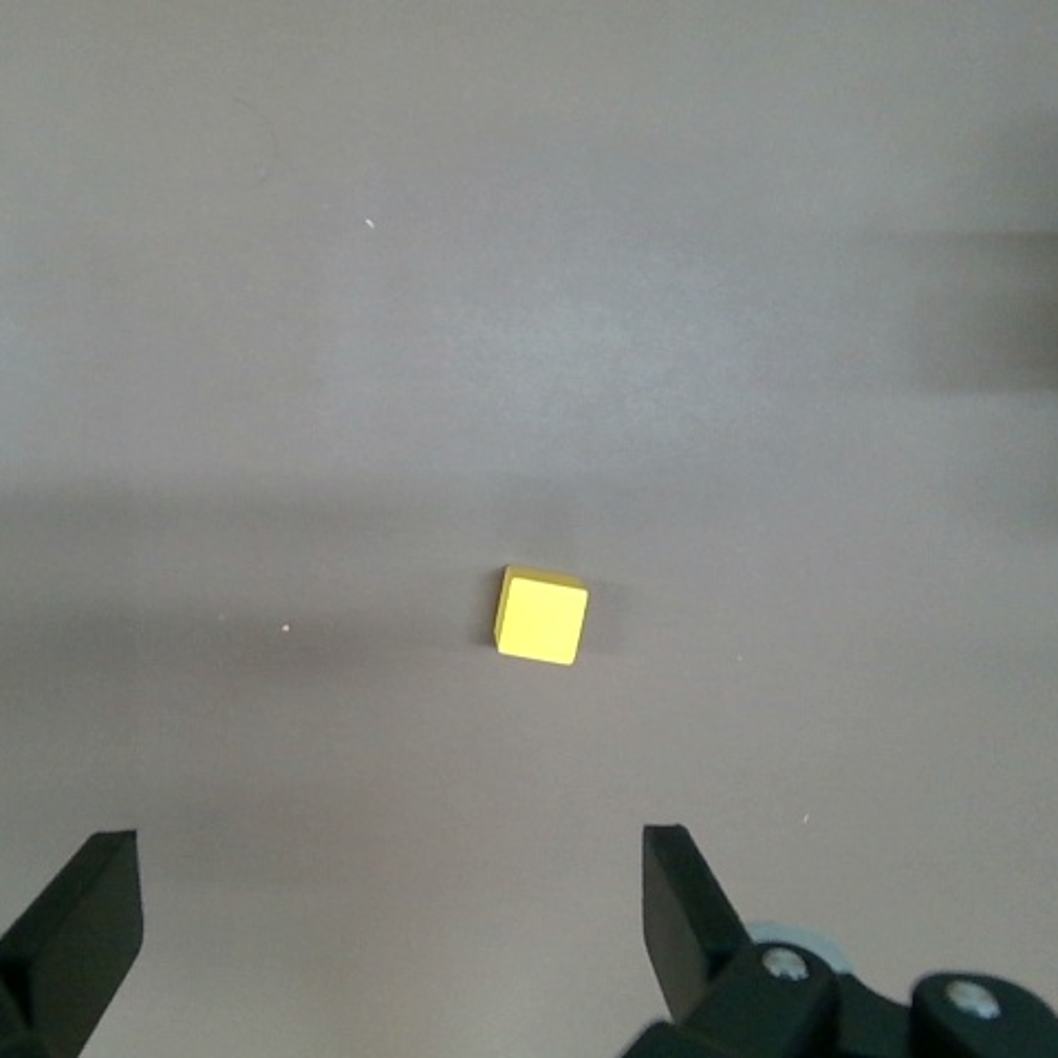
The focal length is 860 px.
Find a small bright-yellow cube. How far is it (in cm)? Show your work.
Location: (543, 605)
Edge pixels: (533, 657), (548, 572)
Apparent span = √((548 - 533)² + (657 - 572)²) = 86 px
Physical span ≈ 5.4 cm
Depth = focal length · physical span / apparent span = 860 · 5.4 / 86 = 54.0 cm
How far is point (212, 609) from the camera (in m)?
0.585
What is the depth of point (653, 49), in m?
0.530
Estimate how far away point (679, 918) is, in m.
0.125
